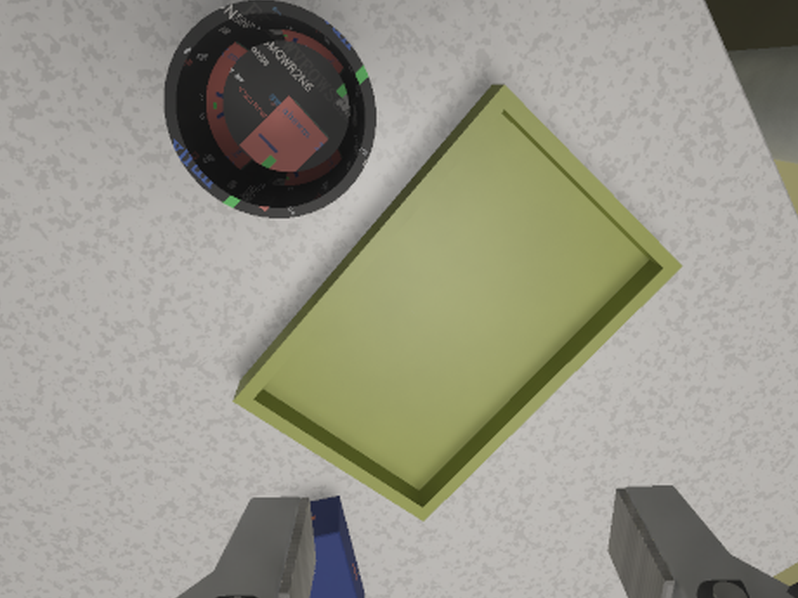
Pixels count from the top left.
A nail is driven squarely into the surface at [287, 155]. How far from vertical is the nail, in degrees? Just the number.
0
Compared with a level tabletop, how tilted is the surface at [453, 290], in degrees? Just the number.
0
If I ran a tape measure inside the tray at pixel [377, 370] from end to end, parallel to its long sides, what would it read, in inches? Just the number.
7.3
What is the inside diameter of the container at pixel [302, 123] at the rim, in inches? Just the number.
2.6
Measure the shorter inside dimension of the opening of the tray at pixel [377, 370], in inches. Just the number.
4.6
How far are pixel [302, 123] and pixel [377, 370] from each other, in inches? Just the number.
5.2
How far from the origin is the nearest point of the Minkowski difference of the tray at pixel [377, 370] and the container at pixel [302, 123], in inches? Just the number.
1.2
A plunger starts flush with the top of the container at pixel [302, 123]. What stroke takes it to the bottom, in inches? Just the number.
2.3
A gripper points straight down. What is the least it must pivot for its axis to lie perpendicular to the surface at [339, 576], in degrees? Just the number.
1
